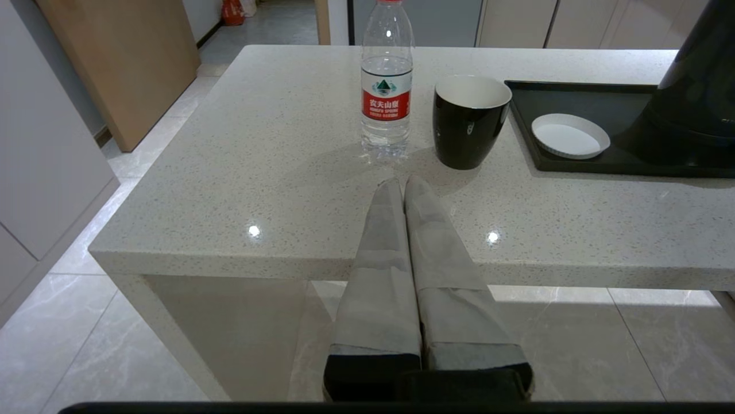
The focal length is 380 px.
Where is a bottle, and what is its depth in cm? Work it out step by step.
Location: (389, 33)
Opposite edges: (361, 73), (412, 75)
Size in the image = √((412 − 361)² + (75 − 73)²) = 51 px
True size ≈ 5.9 cm
Distance from the camera = focal length × true size / size in the image = 380 × 5.9 / 51 = 44.0 cm
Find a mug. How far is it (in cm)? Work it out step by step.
Location: (471, 96)
Opposite edges: (468, 169), (474, 75)
Size in the image = √((474 − 468)² + (169 − 75)²) = 94 px
True size ≈ 12.1 cm
Distance from the camera = focal length × true size / size in the image = 380 × 12.1 / 94 = 48.9 cm
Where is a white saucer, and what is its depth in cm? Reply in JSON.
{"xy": [570, 137], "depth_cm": 53.7}
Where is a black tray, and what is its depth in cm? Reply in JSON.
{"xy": [644, 153], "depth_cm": 51.4}
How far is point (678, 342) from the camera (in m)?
1.163
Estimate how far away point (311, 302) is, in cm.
120.8
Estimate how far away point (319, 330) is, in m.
1.157
